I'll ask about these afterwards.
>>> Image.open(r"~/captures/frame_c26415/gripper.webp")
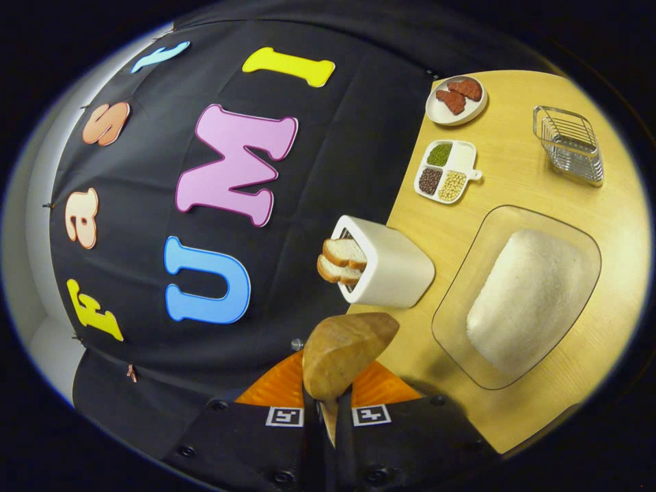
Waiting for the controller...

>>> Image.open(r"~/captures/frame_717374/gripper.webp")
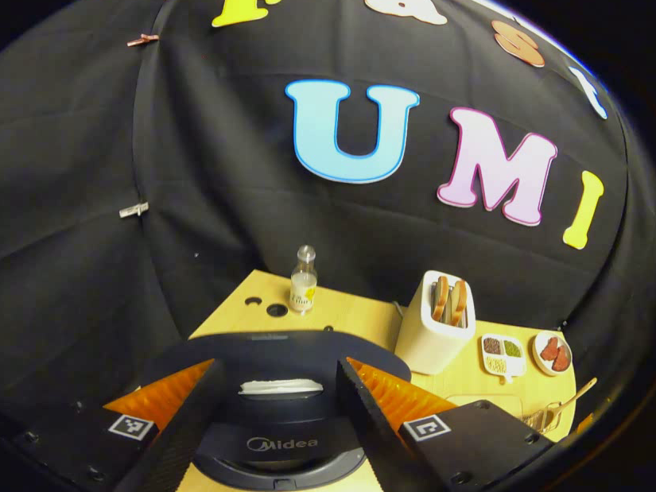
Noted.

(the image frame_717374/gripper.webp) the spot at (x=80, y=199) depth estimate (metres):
0.44
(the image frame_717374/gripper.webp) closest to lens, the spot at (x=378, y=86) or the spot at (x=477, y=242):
spot at (x=378, y=86)
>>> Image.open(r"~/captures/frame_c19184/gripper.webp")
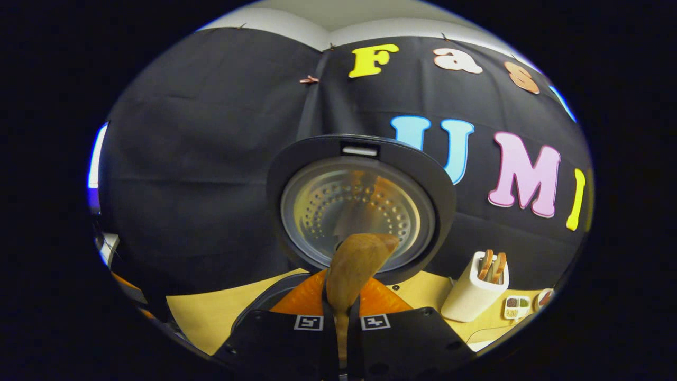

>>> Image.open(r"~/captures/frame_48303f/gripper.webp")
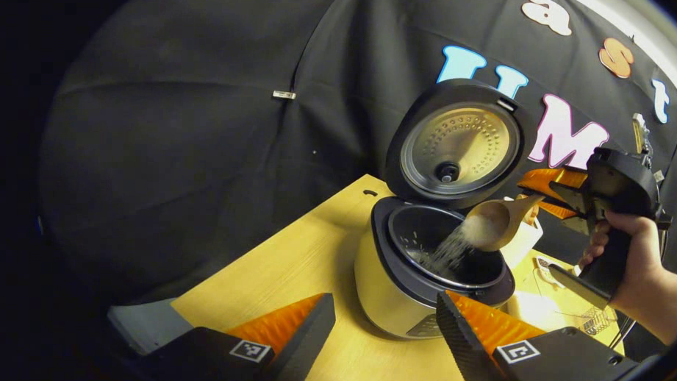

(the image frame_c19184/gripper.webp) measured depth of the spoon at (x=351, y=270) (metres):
0.08
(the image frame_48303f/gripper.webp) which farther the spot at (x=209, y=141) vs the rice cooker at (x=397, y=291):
spot at (x=209, y=141)
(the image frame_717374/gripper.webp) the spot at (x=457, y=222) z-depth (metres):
0.62
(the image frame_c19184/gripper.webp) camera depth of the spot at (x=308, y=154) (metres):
0.16
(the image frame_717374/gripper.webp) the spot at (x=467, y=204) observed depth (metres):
0.59
